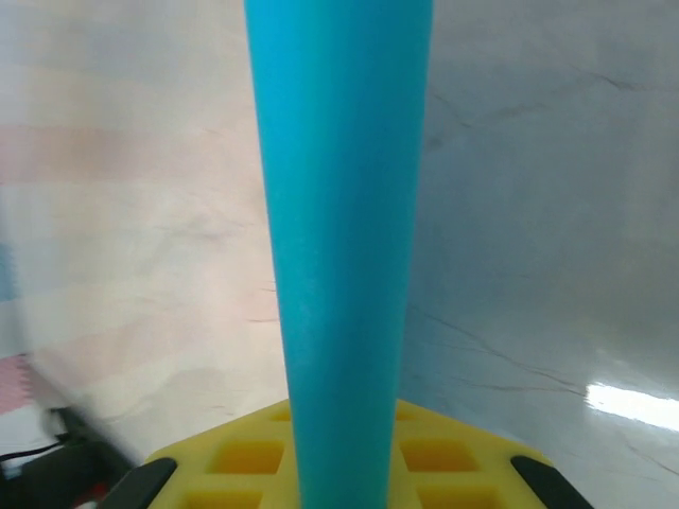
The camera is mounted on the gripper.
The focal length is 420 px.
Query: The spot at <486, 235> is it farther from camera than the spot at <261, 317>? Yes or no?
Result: no
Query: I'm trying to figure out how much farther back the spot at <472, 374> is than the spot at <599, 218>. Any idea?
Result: ~3.2 cm
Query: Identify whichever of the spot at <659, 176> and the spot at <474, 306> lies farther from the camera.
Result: the spot at <474, 306>
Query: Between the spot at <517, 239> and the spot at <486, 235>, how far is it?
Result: ~0.9 cm
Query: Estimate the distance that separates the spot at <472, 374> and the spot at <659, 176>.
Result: ~7.9 cm
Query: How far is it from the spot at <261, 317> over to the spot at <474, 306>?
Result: ~11.6 cm
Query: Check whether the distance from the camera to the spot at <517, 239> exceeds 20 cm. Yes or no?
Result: no
